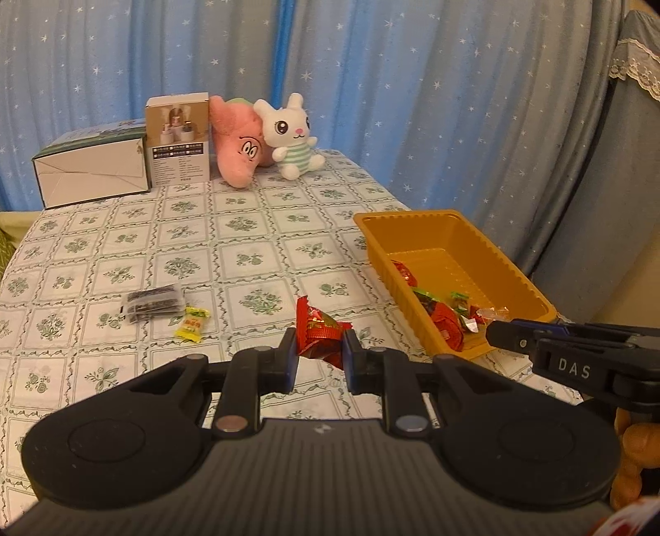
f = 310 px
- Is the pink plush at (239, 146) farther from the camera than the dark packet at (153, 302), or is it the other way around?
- The pink plush
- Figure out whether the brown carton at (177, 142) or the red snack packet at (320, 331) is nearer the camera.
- The red snack packet
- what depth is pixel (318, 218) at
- 552 millimeters
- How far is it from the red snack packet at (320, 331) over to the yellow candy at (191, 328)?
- 239 millimeters
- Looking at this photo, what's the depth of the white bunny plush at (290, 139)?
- 614 millimeters
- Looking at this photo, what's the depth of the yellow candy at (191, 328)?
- 323 millimeters
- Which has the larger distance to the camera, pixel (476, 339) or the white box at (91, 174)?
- The white box at (91, 174)
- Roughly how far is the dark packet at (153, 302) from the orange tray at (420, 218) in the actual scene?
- 417 millimeters
